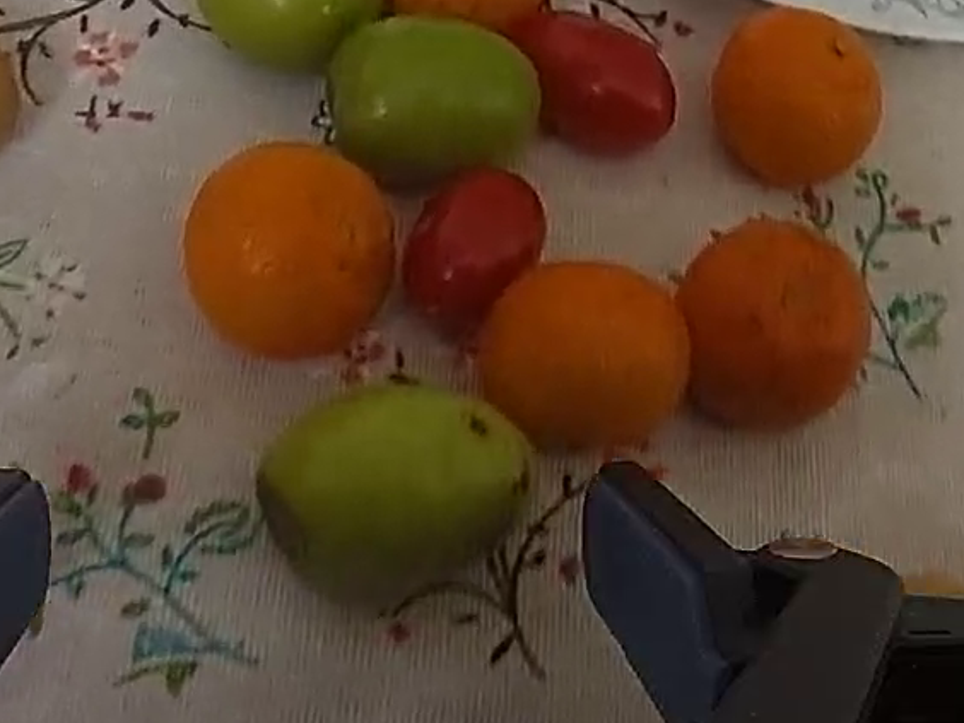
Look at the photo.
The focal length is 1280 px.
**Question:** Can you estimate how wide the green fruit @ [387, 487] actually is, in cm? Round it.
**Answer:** 3

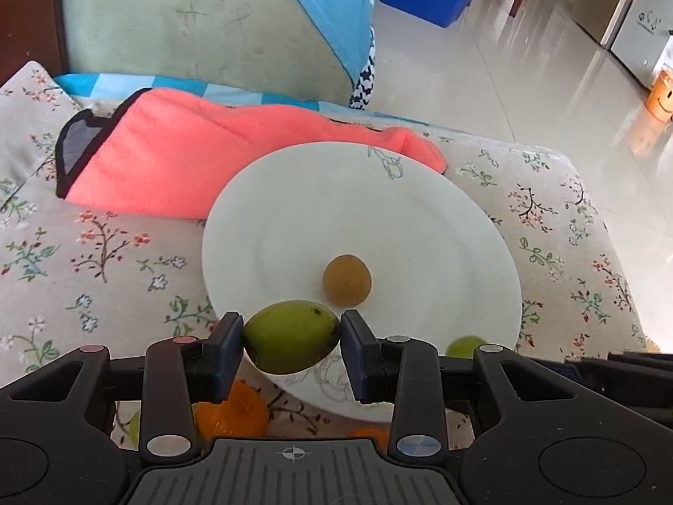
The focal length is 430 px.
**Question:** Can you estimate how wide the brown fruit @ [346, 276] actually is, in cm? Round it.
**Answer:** 3

